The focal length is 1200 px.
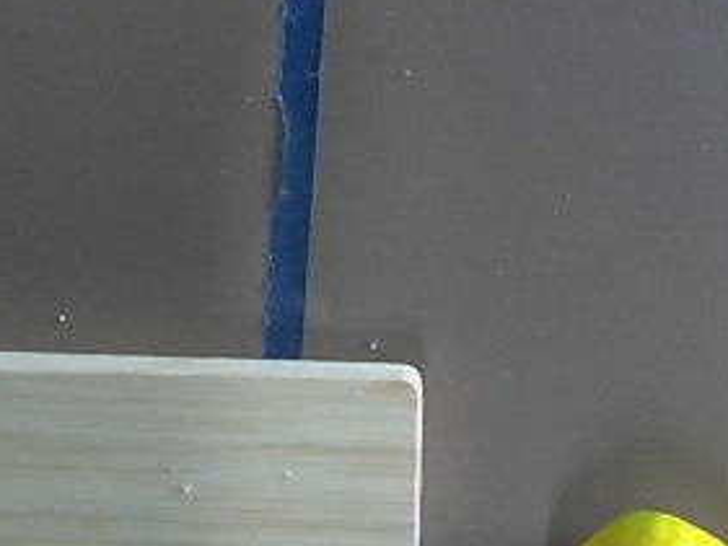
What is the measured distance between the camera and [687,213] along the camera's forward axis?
0.973ft

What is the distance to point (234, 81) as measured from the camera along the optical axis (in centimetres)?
30.0

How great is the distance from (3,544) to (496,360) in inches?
5.03

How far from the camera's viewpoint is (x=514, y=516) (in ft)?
1.021

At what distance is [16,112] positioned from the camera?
0.305 meters

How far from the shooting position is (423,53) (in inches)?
11.62

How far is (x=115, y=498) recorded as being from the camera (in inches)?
12.01

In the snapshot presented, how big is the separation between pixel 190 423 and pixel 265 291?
0.036 meters

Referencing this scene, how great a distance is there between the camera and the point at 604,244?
0.982 ft

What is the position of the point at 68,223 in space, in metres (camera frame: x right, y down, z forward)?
(-0.074, -0.013, 0.308)

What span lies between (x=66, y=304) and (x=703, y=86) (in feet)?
0.555

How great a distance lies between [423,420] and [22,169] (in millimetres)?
119

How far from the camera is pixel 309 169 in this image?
0.990ft

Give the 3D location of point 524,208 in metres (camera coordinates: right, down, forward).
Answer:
(0.040, -0.016, 0.299)

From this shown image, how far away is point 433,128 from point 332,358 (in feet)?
0.209

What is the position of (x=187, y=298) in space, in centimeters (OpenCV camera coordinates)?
(-4.4, 0.6, 30.9)

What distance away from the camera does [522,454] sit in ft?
1.013

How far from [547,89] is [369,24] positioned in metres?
0.048
